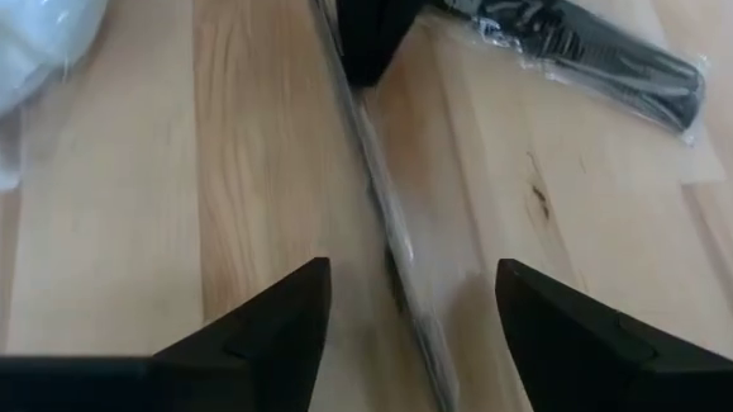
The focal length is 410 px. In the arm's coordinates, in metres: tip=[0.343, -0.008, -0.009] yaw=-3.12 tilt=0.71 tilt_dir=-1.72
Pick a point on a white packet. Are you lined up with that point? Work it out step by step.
White packet: at (27, 25)
Spot straight below the gripper: (409, 278)
Offset right in the picture ~ -0.102 m
Offset up in the picture ~ 0.057 m
Picture right, in the arm's axes = (cos(yaw), sin(yaw)) = (cos(-3.12), sin(-3.12)) = (-1.000, -0.022)
Picture up, in the arm's axes = (-sin(yaw), cos(yaw)) = (0.022, -1.000)
Move = offset right * picture right + offset up * picture up = -0.102 * (-1.000, -0.022) + 0.057 * (0.022, -1.000) = (0.103, -0.055) m
New position = tip + move = (0.343, -0.008) + (0.103, -0.055) = (0.446, -0.063) m
Distance to move = sqrt(0.103**2 + (-0.055)**2) = 0.117 m
Lined up (within 0.02 m)? 0.117 >= 0.02, so no
